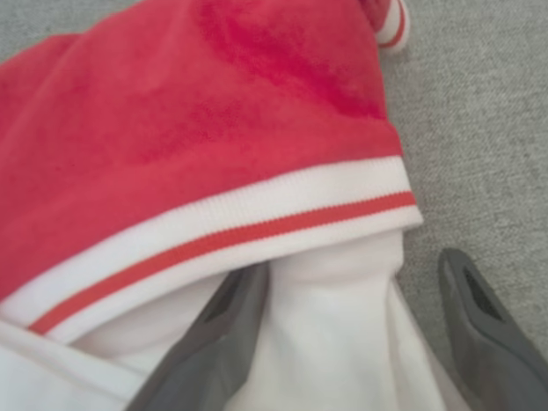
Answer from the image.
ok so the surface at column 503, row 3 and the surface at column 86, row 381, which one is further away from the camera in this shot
The surface at column 503, row 3.
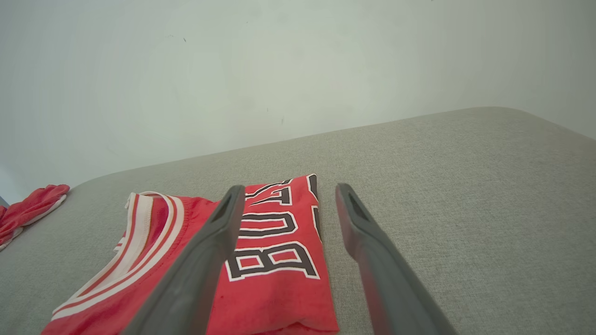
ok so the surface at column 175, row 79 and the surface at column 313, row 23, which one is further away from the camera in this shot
The surface at column 175, row 79.
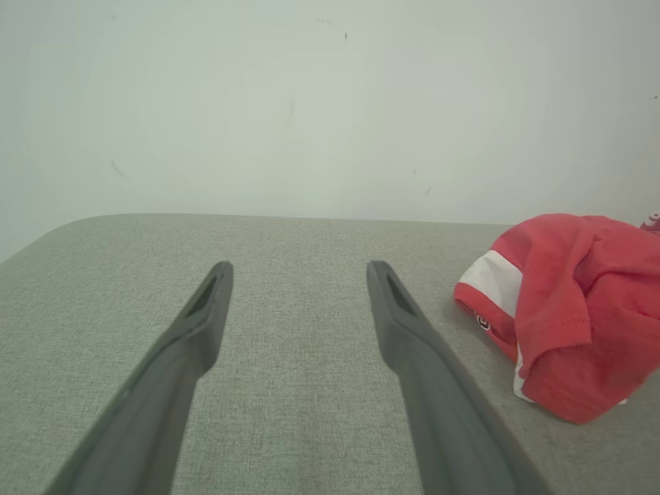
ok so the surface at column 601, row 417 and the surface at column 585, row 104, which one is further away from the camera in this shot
The surface at column 585, row 104.
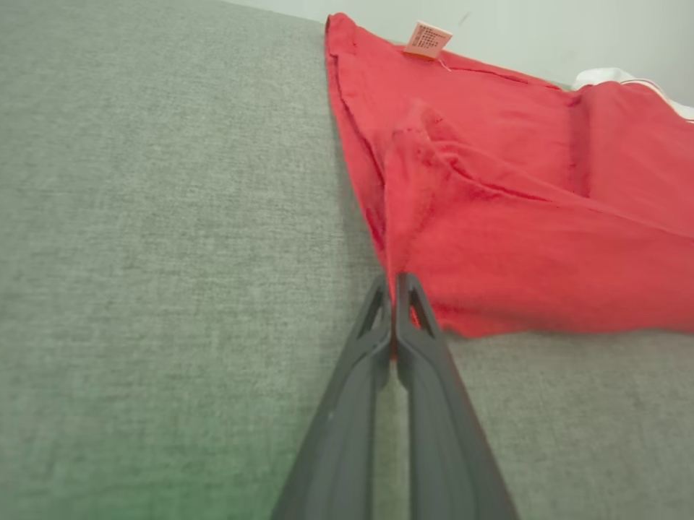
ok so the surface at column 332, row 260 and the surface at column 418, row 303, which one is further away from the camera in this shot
The surface at column 332, row 260.
